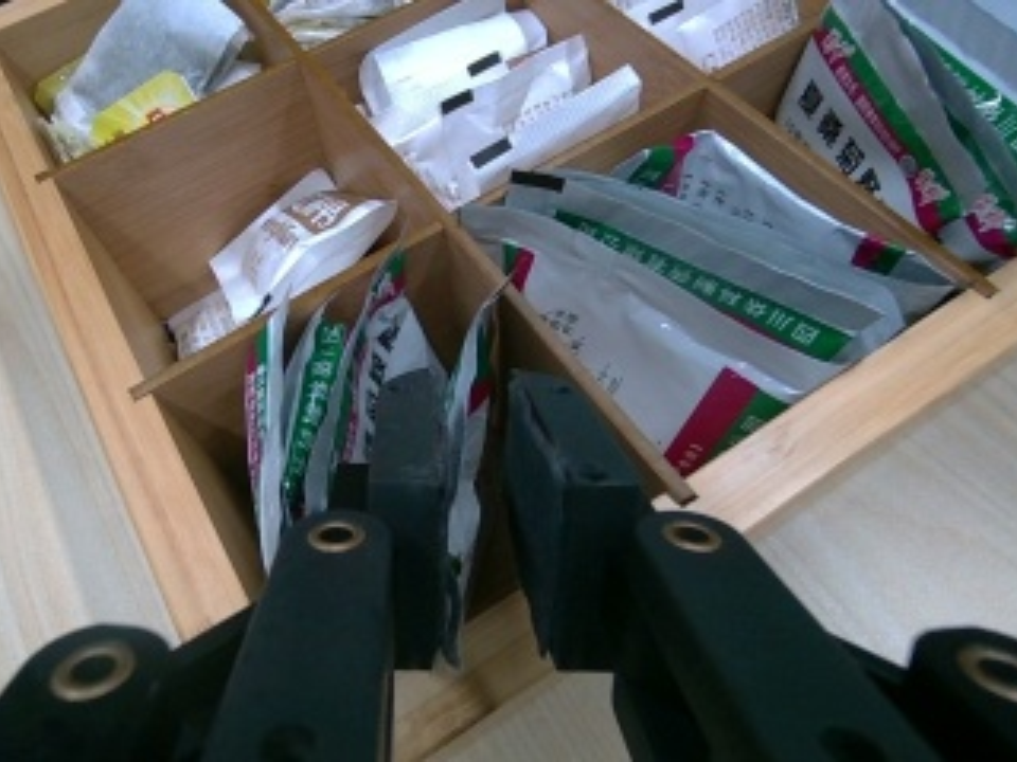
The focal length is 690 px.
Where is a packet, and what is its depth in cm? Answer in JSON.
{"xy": [700, 169], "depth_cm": 14.8}
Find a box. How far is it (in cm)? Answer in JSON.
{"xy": [125, 214], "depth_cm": 18.1}
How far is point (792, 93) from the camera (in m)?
0.164
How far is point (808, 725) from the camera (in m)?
0.047
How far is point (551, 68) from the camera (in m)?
0.181
